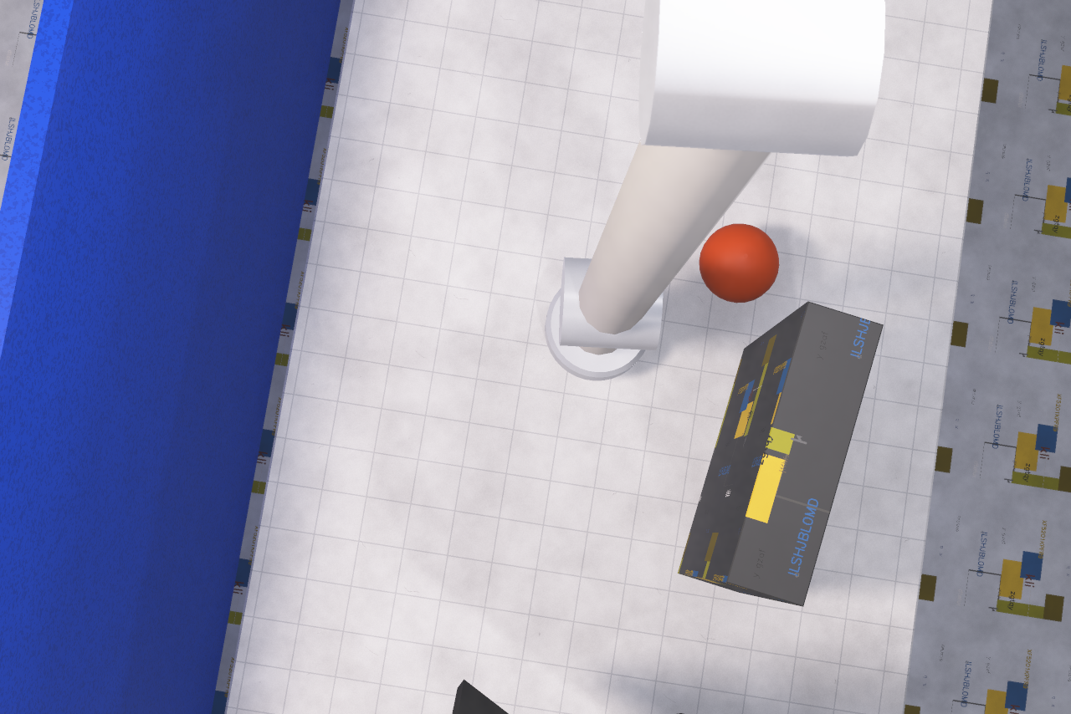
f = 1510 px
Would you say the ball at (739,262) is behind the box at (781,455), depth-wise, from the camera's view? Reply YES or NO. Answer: YES
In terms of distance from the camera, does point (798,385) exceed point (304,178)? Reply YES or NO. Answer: NO
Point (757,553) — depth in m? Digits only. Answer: 1.01
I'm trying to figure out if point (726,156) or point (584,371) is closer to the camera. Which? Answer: point (726,156)
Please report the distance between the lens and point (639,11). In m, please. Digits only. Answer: 1.33
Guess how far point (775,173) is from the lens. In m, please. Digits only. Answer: 1.31
